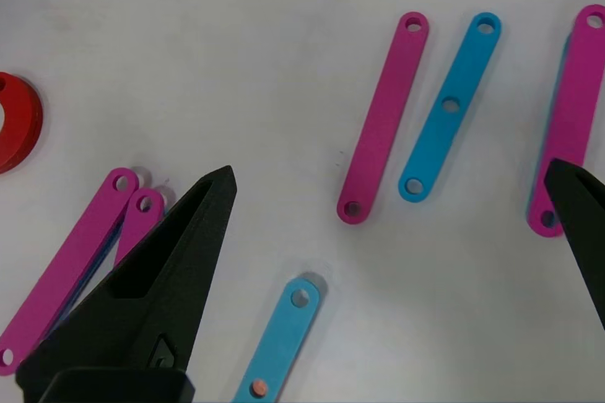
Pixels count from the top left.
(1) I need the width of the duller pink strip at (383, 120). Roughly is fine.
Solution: Looks like 2 cm.
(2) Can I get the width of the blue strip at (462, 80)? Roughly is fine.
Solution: Just about 2 cm.
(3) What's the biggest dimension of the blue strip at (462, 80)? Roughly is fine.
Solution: I'd guess 12 cm.
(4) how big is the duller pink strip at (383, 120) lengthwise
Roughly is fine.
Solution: Somewhere around 13 cm.
